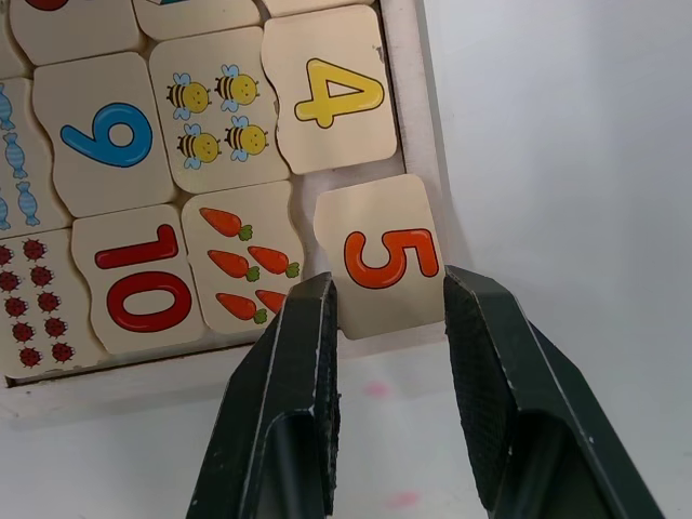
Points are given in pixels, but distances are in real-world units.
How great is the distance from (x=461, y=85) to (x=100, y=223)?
95mm

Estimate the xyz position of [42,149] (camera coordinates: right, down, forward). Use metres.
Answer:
(-0.072, -0.026, 0.100)

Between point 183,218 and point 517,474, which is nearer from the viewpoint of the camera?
point 517,474

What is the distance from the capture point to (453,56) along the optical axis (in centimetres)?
10.0

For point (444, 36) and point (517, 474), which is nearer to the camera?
point (517, 474)

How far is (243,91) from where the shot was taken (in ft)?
0.32

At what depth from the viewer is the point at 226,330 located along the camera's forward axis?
0.11m

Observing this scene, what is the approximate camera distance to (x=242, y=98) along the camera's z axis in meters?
0.10

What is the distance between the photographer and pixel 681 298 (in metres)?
0.11

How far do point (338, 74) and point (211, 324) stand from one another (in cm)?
7.0

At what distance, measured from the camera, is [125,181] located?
3.98 inches

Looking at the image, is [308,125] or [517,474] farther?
[308,125]

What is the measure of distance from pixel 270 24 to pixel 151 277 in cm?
6.7

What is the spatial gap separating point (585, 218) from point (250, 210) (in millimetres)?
86

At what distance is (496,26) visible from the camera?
0.10 meters

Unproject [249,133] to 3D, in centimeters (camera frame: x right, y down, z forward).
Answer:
(-2.3, -2.9, 10.0)

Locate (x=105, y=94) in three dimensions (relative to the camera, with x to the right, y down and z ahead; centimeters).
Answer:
(-5.6, -3.8, 9.8)

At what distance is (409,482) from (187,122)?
4.55 inches

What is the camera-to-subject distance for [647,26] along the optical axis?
100mm

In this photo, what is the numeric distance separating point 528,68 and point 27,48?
11.8cm

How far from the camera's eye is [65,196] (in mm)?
101
